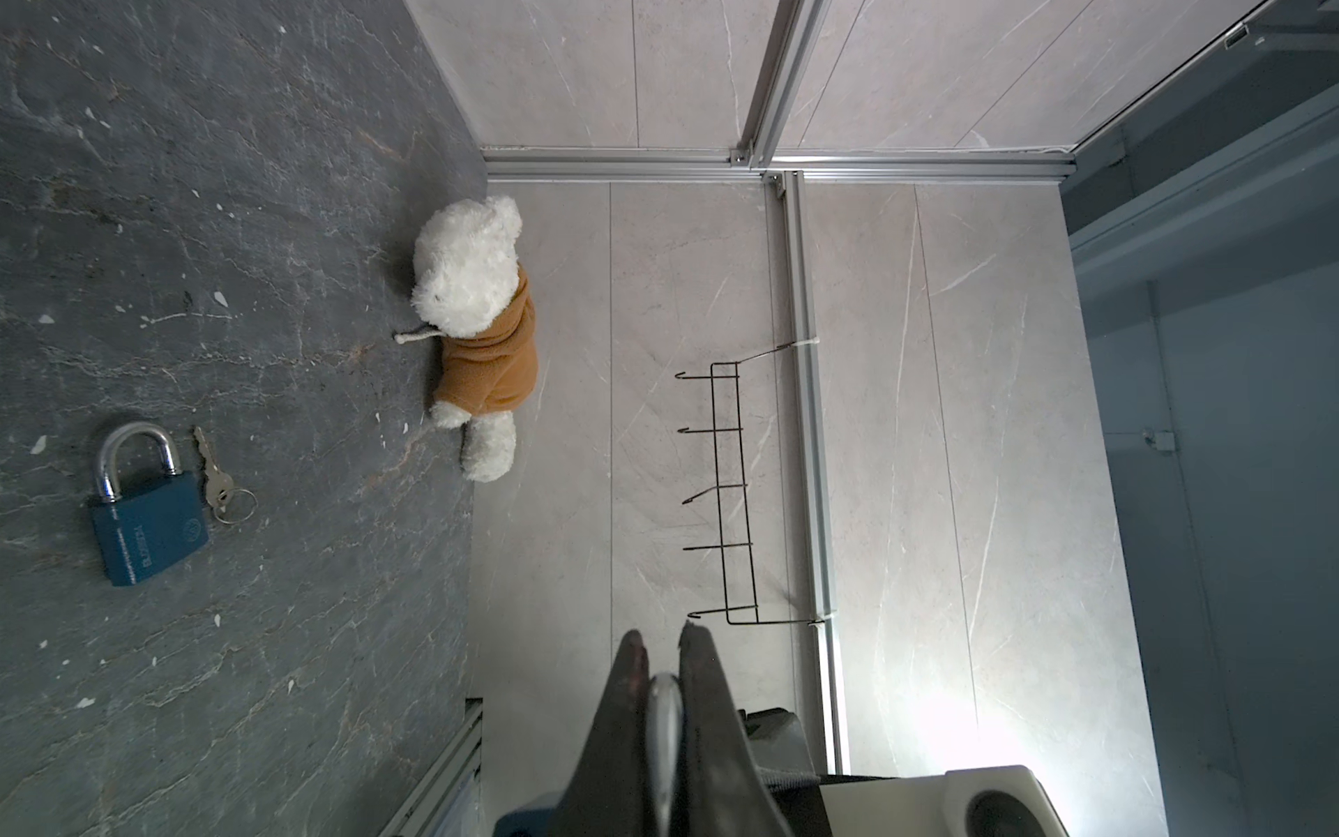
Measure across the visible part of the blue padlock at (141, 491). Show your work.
Physical span: about 6.1 cm
Opposite edges: (123, 426), (164, 568)
Apparent span = sqrt((164 - 123)^2 + (568 - 426)^2) = 148 px
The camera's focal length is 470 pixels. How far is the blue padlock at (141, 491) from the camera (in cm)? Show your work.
Distance = focal length * physical span / apparent span = 470 * 6.1 / 148 = 19.4 cm
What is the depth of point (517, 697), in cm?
63.6
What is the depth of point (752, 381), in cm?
71.1
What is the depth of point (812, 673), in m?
0.64
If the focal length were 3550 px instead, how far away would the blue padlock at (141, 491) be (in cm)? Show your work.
Distance = focal length * physical span / apparent span = 3550 * 6.1 / 148 = 146.3 cm
